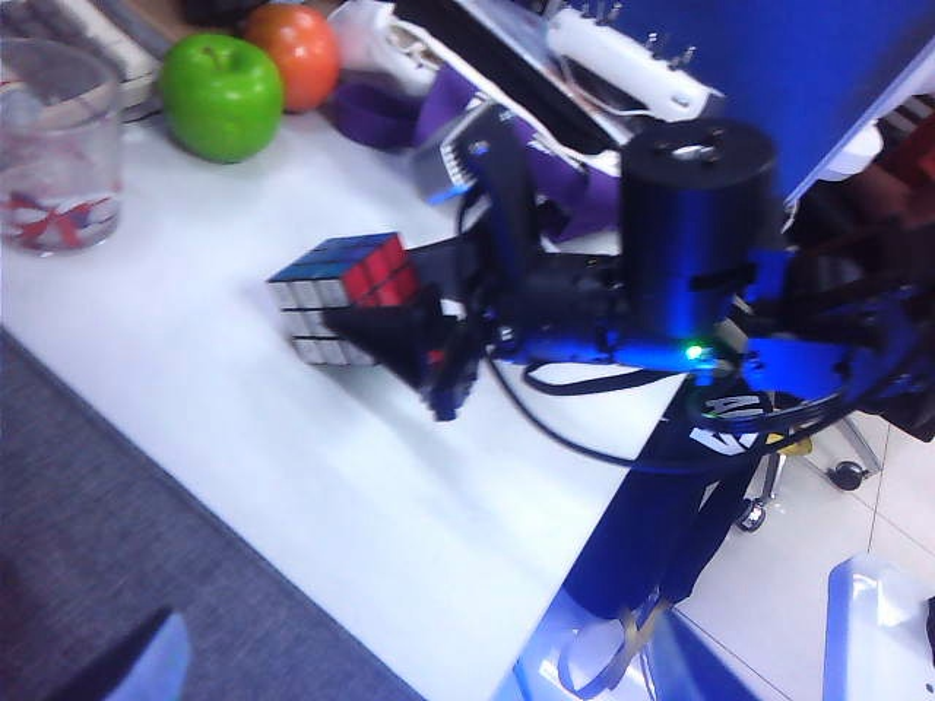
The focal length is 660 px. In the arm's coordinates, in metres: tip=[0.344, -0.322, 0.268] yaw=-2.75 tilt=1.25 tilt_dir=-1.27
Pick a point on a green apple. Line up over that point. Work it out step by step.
Green apple: pixel (219, 81)
Where the gripper would land: below the picture
Error right in the picture ≈ -0.129 m
Error up in the picture ≈ 0.379 m
Picture right, in the arm's axes = (cos(yaw), sin(yaw)) = (cos(-2.75), sin(-2.75)) = (-0.924, -0.382)
Picture up, in the arm's axes = (-sin(yaw), cos(yaw)) = (0.382, -0.924)
Move = error right × picture right + error up × picture up = -0.129 × (-0.924, -0.382) + 0.379 × (0.382, -0.924) = (0.264, -0.301) m
New position = tip + move = (0.344, -0.322) + (0.264, -0.301) = (0.608, -0.623) m
Length of the move = √(0.264² + (-0.301)²) = 0.400 m
Already lined up (within 0.02 m)? 0.400 ≥ 0.02, so no
